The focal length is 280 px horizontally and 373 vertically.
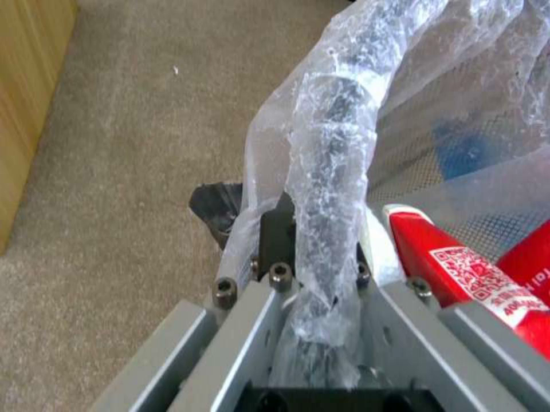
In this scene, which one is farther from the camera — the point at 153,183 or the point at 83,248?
the point at 153,183

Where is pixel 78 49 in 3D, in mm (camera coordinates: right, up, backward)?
(-363, 221, -515)

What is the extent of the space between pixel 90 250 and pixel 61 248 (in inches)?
1.34

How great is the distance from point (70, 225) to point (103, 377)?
164 millimetres

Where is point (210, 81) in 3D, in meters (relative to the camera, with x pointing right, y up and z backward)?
(-0.134, 0.200, -0.589)

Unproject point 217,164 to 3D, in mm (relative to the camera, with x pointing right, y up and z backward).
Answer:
(-99, 58, -496)

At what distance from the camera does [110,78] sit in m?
0.511

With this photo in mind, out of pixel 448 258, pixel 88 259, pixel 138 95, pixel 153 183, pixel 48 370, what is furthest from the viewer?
pixel 138 95

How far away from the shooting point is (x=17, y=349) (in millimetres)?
308

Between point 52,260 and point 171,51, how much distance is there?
392mm

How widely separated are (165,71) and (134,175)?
20.7 cm

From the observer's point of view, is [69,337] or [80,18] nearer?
[69,337]

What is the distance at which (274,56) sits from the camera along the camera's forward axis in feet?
2.262

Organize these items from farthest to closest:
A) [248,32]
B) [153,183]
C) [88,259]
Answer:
1. [248,32]
2. [153,183]
3. [88,259]

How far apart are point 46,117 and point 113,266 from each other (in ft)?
0.715

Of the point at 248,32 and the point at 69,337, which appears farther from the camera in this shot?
the point at 248,32

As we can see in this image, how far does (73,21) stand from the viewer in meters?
0.485

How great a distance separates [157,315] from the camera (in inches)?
14.25

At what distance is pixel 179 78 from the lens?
0.564 m

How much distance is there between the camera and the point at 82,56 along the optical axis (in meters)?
0.511

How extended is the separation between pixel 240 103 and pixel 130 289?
0.347m

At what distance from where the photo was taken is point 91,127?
17.77 inches

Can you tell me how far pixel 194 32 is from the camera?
645mm
